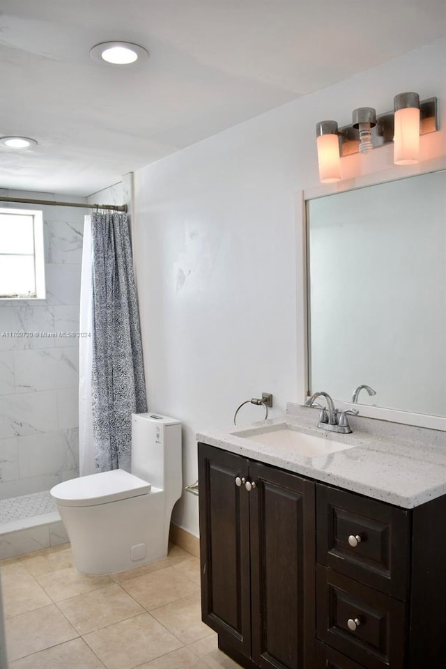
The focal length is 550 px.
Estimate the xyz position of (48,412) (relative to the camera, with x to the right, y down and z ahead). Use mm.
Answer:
(-1337, 600, 4219)

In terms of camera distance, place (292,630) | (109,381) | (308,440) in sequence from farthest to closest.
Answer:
(109,381), (308,440), (292,630)

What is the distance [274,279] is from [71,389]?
238 centimetres

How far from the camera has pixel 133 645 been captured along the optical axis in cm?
239

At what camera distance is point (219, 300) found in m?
2.95

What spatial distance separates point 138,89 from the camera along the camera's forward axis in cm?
223

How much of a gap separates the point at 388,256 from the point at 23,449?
3144 mm

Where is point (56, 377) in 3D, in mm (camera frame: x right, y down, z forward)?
(-1284, 331, 4258)

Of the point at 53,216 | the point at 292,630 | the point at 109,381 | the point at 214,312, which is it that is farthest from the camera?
the point at 53,216

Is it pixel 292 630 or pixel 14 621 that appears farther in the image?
pixel 14 621

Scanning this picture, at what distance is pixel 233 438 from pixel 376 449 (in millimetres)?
537

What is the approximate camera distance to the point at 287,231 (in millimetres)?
2486

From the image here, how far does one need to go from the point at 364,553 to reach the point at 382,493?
0.21 meters

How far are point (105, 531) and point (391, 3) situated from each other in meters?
2.72

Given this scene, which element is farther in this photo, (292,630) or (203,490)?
(203,490)

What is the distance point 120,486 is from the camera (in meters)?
3.10

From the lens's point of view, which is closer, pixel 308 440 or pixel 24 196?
pixel 308 440

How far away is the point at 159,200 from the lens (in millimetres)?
3428

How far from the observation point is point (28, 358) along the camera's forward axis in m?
4.14

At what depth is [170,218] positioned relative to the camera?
3.34 m

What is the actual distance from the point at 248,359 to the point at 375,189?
1049 mm

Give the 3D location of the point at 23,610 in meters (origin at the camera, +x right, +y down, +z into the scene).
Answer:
(-0.98, 1.36, 2.71)

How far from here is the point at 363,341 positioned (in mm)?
2207
